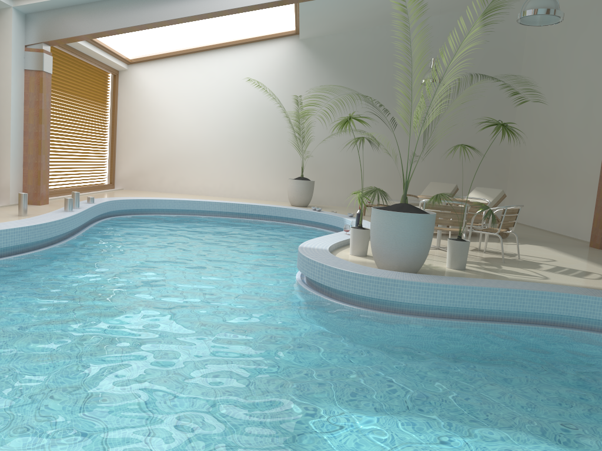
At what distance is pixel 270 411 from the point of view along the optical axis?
2.73m

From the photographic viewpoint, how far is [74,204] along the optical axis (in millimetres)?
7962

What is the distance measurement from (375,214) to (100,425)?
3445mm

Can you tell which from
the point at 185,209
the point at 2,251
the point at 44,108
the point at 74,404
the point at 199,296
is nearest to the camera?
the point at 74,404

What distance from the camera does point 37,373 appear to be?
2951mm

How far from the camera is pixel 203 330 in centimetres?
389

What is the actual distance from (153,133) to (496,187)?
29.7ft

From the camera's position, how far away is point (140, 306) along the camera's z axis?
172 inches

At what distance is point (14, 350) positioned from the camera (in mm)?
3256

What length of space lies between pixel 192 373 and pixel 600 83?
9681 millimetres

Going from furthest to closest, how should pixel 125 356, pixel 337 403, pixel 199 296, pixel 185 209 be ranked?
pixel 185 209 → pixel 199 296 → pixel 125 356 → pixel 337 403

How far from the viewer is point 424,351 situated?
12.6 feet

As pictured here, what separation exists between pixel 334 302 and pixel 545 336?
1856 millimetres

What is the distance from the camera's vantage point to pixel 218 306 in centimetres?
455

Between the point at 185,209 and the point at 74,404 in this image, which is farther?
the point at 185,209

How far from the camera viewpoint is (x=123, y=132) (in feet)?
44.1

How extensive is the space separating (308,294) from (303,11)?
24.7 feet

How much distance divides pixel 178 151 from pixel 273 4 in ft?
19.7

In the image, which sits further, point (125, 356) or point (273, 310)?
point (273, 310)

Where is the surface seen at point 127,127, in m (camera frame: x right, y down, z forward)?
(-4.46, -2.52, 13.44)

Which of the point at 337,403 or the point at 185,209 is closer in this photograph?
the point at 337,403

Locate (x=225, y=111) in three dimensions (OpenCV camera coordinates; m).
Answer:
(-1.94, -2.94, 13.40)

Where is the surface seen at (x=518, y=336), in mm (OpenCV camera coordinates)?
(1834, 933, 4390)
